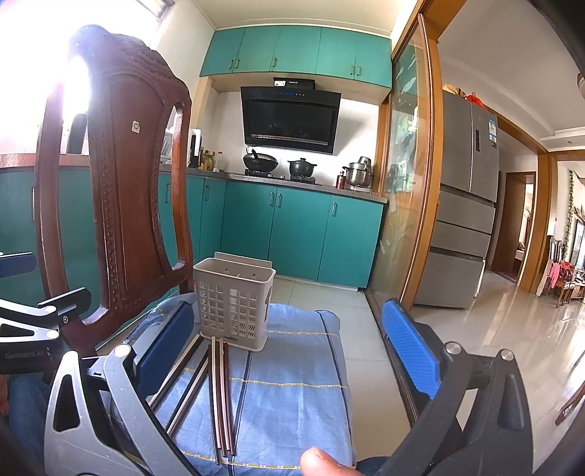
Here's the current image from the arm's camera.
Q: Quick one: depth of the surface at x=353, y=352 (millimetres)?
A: About 1032 millimetres.
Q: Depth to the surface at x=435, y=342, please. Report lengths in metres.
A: About 0.071 metres.
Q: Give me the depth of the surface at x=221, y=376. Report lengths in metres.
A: About 0.305 metres.
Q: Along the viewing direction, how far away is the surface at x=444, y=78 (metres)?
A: About 1.306 metres.
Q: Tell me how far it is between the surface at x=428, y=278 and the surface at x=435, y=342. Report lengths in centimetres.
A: About 179.1 centimetres.
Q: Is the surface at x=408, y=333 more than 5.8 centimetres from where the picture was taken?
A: Yes.
